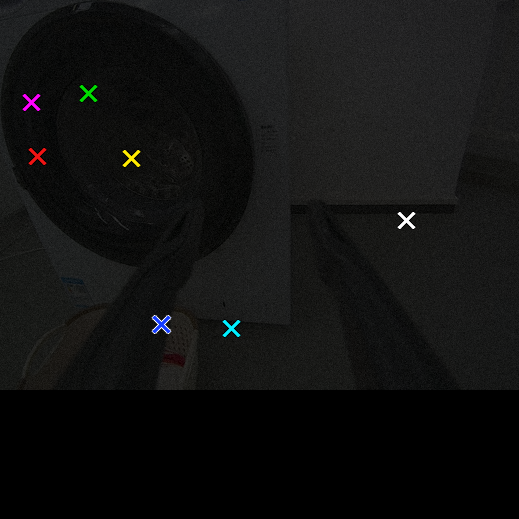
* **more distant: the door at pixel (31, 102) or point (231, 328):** Point (231, 328).
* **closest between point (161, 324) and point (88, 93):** Point (161, 324).
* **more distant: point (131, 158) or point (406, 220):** Point (406, 220).
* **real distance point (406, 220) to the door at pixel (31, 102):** 122 centimeters.
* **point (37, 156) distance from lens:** 51 centimeters.
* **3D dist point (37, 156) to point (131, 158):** 18 centimeters.
